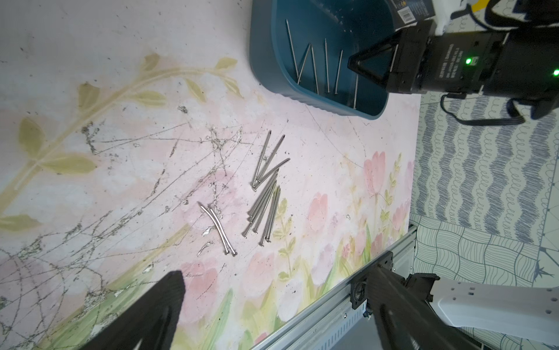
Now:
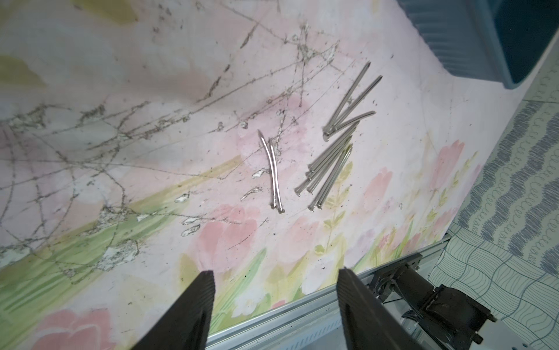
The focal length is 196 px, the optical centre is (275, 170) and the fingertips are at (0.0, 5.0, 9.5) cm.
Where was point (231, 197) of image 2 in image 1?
[189, 256]
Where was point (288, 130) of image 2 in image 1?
[221, 194]
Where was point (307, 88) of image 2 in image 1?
[227, 162]
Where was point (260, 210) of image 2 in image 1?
[216, 259]
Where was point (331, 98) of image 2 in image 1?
[249, 162]
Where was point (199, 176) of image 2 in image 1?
[158, 248]
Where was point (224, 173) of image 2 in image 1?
[178, 240]
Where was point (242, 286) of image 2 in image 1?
[219, 329]
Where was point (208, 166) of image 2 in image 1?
[164, 239]
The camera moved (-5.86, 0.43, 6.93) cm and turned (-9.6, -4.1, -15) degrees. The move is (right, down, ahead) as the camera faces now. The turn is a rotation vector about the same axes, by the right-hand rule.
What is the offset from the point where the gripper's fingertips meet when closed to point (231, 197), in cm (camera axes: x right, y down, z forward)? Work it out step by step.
In image 1: (189, 256)
Lens distortion: small
Corrected for the turn = (189, 256) rotated by (9.6, 4.1, 15) degrees = (195, 197)
Disparity in x = 195 - 231 = -36 px
Pixels from centre = 195 - 275 = -80 px
Depth = (focal length · move right - pixels from centre · move ahead) / disparity = (196 · (-5.86) - (-80) · 6.93) / (-36) = (-1148.56 - (-554.4)) / (-36) = -594.16 / (-36) = 16.5 cm
Right of the camera ≈ -3.7 cm
Down from the camera ≈ 2.1 cm
Offset = (right, down, depth) - fingertips = (-3.7, 2.1, 16.5) - (0.0, 5.0, 9.5) = (-3.7, -2.9, 7.0) cm
If I closed now, would that point be between the fingertips? no
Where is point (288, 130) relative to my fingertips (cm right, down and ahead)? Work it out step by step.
In image 1: (221, 194)
Lens distortion: small
Corrected for the turn = (221, 194) rotated by (9.6, 4.1, 15) degrees = (236, 149)
Disparity in x = 236 - 288 = -52 px
Pixels from centre = 236 - 275 = -39 px
Depth = (focal length · move right - pixels from centre · move ahead) / disparity = (196 · (-5.86) - (-39) · 6.93) / (-52) = (-1148.56 - (-270.27)) / (-52) = -878.29 / (-52) = 16.9 cm
Right of the camera ≈ 1.1 cm
Down from the camera ≈ -3.2 cm
Offset = (right, down, depth) - fingertips = (1.1, -3.2, 16.9) - (0.0, 5.0, 9.5) = (1.1, -8.2, 7.4) cm
If I closed now, would that point be between the fingertips? no
